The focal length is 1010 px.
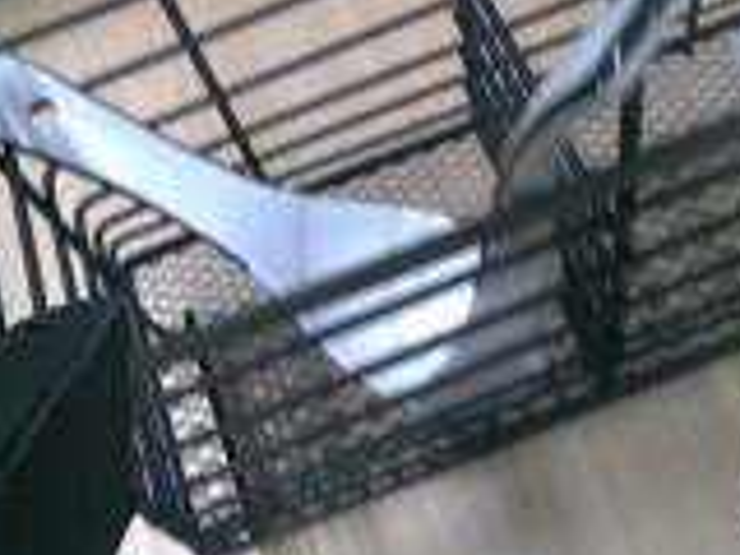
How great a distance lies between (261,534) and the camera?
0.805ft

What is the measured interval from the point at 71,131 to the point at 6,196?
0.434 ft

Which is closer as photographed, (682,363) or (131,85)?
(682,363)

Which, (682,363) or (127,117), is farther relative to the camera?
(682,363)

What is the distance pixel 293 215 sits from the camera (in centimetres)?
20.8

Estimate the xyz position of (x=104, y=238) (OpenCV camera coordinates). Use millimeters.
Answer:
(-75, -11, 281)

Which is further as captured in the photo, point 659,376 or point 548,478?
point 548,478

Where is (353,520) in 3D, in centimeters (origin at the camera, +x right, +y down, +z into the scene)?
(-0.4, 6.0, 24.8)

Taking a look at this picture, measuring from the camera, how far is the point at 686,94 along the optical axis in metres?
0.280

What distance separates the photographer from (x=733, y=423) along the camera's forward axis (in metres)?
0.241

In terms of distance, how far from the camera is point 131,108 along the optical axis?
0.316 m

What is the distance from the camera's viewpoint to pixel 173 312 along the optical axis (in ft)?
0.900

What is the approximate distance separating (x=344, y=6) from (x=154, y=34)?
0.065 metres

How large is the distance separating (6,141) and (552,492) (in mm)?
147

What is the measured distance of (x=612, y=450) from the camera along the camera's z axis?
0.800 feet

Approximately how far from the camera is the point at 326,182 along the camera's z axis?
28.8 centimetres

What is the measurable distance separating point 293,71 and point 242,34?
0.025 metres

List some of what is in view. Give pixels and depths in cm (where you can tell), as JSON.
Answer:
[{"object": "large spoon", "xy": [293, 224], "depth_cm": 20.8}, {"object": "basket", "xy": [663, 219]}]
